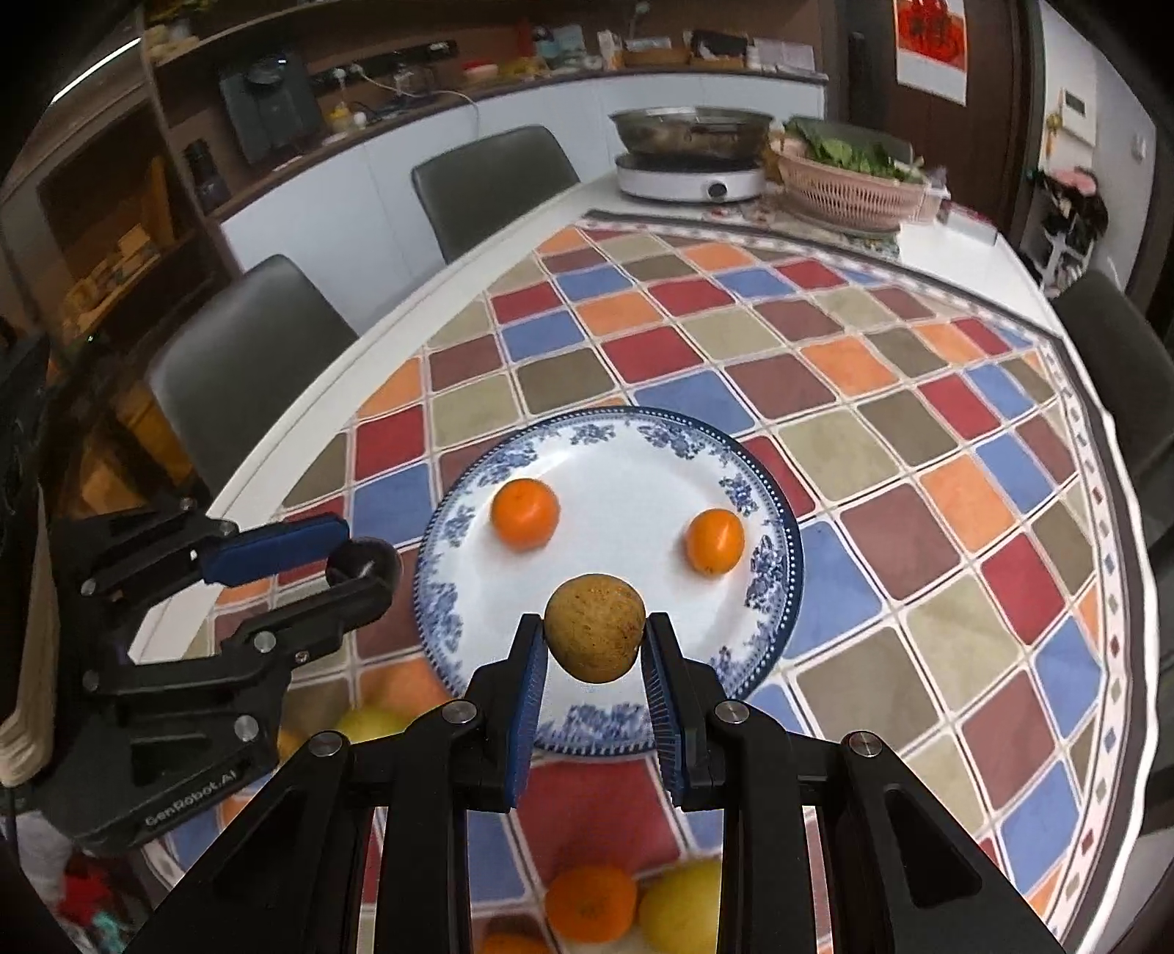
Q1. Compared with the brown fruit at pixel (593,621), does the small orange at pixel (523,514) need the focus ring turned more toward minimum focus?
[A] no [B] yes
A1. [A]

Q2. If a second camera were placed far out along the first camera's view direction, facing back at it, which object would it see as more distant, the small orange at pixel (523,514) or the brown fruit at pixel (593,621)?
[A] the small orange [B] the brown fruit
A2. [B]

